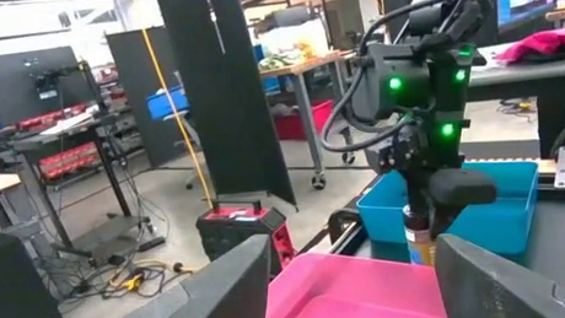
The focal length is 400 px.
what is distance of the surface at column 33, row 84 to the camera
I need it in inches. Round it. 109 inches
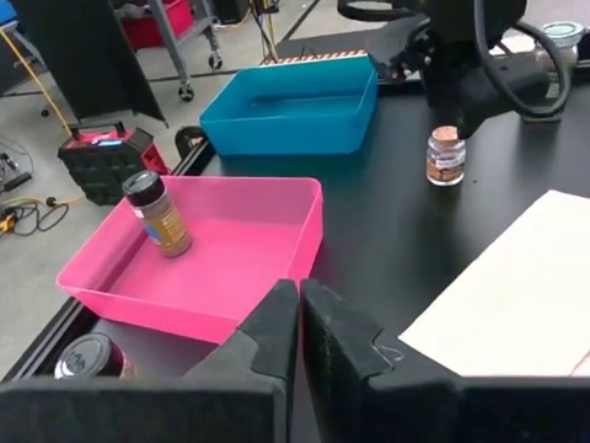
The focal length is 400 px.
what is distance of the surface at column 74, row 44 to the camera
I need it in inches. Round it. 105 inches
